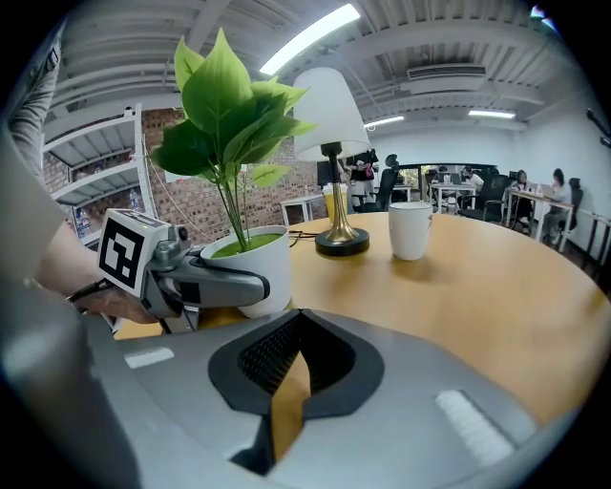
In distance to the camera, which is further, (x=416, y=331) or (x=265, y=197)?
(x=265, y=197)

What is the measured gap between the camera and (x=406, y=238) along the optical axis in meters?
0.204

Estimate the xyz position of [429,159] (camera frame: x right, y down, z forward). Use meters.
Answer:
(3.880, -2.524, 3.331)

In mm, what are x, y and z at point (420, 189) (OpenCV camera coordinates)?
(3953, -1732, 4015)

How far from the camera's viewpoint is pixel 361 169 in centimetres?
204.5

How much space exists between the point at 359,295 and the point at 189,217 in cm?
208.1

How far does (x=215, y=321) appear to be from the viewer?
0.569 ft

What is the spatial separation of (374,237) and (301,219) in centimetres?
267.4

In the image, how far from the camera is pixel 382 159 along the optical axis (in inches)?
161.75

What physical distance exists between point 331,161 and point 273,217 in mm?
2352

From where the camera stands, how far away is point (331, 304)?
7.23 inches

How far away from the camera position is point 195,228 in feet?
5.396

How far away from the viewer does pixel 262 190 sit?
2311mm

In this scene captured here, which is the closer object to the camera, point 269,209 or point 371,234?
point 371,234

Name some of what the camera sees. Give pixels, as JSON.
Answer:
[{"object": "pot", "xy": [259, 264]}]

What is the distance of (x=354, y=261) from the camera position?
10.63 inches

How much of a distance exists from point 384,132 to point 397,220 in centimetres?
540.2

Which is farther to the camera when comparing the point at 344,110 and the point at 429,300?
the point at 344,110
